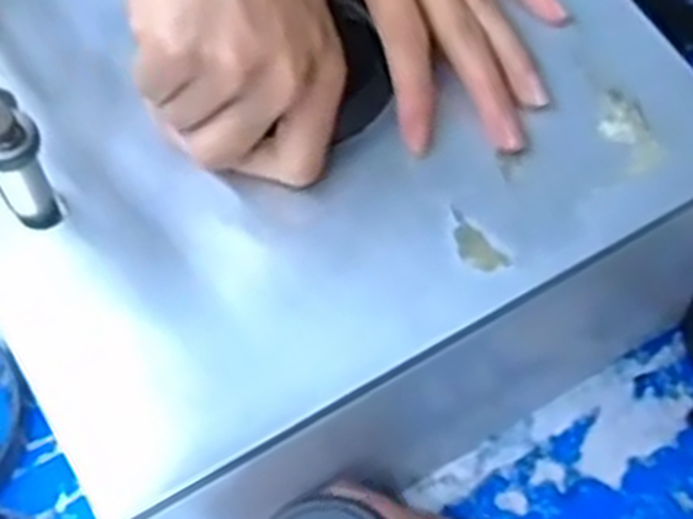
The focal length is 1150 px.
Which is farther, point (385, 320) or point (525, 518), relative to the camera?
point (525, 518)

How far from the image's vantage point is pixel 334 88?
440 millimetres

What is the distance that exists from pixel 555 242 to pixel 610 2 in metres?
0.127

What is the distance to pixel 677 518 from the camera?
0.562 metres

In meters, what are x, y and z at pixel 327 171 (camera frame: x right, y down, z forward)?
(-0.007, -0.035, 0.466)

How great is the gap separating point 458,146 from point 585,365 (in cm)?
18.1

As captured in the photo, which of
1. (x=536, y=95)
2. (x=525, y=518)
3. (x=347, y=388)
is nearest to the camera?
(x=347, y=388)

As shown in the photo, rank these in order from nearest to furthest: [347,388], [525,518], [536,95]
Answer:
1. [347,388]
2. [536,95]
3. [525,518]

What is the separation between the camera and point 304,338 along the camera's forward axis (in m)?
0.447

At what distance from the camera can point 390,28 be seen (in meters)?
0.474

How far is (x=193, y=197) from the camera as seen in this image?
47.2 cm

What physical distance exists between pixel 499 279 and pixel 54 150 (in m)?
0.189

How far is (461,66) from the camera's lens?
18.90 inches

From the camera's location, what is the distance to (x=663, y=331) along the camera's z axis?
607 mm

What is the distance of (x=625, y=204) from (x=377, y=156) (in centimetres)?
10.3

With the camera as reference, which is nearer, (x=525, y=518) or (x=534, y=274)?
(x=534, y=274)

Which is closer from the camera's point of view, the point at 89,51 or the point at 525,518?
the point at 89,51

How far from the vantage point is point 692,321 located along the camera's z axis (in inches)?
24.25

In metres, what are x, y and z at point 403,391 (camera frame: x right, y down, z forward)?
(0.030, 0.069, 0.595)

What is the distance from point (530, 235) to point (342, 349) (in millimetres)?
88

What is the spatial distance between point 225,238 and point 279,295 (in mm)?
32

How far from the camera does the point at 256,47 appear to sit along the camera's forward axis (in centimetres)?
40.9

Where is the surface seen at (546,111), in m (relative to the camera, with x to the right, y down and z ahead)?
(0.085, -0.063, 0.485)
